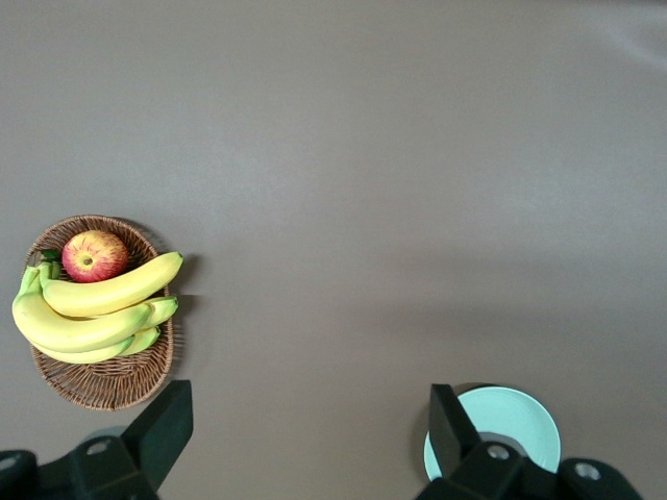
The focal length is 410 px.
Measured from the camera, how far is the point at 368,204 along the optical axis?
0.576 meters

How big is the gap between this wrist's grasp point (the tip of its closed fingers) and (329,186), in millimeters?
439

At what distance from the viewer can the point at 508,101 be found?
56.0 centimetres

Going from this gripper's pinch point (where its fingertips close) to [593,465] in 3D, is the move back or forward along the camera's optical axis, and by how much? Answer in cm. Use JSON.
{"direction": "back", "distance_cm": 6.8}

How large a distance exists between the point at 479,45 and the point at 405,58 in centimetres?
10.4

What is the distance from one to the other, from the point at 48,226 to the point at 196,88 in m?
0.295

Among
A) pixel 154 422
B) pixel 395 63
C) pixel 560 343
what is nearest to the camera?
pixel 154 422

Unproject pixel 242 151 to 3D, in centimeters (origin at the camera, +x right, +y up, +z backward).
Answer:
(-13.4, 14.6, -57.0)

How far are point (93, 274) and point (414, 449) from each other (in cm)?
51.8

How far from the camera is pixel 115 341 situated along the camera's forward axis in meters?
0.500

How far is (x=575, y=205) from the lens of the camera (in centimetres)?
57.4

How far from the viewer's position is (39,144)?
0.571 metres

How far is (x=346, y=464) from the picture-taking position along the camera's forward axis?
24.19 inches

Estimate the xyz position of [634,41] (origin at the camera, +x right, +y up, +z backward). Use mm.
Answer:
(408, 293, -551)

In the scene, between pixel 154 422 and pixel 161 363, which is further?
pixel 161 363

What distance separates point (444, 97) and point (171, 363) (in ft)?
1.813

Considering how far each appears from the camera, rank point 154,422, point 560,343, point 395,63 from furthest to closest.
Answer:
point 560,343
point 395,63
point 154,422

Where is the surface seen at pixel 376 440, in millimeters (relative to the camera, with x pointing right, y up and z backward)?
(61, -281, -610)

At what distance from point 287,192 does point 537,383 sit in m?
0.466

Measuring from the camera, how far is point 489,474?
9.6cm

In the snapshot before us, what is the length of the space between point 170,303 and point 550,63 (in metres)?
0.616

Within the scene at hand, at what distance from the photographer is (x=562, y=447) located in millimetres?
607

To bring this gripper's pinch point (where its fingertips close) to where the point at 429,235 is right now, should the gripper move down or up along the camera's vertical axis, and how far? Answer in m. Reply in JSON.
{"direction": "up", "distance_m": 0.089}

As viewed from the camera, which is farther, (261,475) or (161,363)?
(261,475)

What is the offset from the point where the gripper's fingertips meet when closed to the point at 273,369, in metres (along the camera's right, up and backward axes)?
(-0.084, -0.109, -0.437)

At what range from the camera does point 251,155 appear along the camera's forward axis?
1.872 ft

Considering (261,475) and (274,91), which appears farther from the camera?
(261,475)
